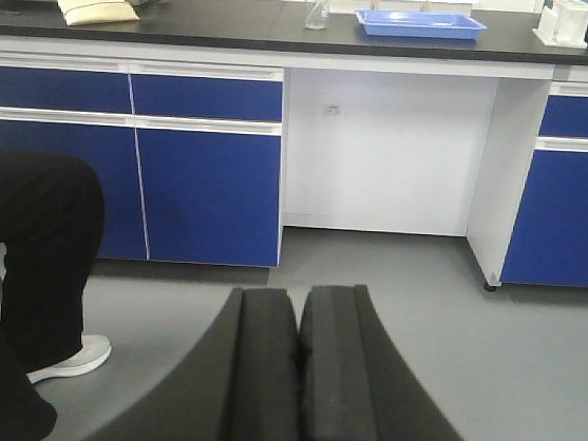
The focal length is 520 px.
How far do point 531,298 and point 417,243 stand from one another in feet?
1.327

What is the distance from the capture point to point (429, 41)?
125.1cm

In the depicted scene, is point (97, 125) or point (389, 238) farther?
point (389, 238)

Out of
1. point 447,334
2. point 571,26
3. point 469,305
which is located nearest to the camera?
point 571,26

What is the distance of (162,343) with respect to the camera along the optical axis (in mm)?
1359

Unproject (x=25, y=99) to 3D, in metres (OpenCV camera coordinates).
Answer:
(-0.684, -0.309, 1.328)

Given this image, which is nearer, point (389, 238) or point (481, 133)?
point (481, 133)

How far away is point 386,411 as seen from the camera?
0.073m

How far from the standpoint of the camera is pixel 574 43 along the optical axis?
1250 millimetres

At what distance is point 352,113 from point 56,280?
3.300 ft

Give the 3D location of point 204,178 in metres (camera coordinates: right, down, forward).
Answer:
(-0.244, -0.113, 1.413)

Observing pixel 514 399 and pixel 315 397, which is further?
pixel 514 399

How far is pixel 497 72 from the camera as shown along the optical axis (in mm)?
1217

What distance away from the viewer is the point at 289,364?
87 mm

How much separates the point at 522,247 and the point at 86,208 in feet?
3.725

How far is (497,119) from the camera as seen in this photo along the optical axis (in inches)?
61.53

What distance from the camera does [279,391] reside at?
0.081 metres

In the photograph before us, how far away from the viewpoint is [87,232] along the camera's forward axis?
1018 mm

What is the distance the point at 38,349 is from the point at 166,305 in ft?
1.353

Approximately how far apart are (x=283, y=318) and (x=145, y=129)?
1.334m

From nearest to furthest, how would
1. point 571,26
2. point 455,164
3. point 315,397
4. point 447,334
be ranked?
point 315,397, point 571,26, point 447,334, point 455,164

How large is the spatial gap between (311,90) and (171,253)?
0.662m

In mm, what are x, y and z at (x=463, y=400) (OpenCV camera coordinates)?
(397, 420, 1247)
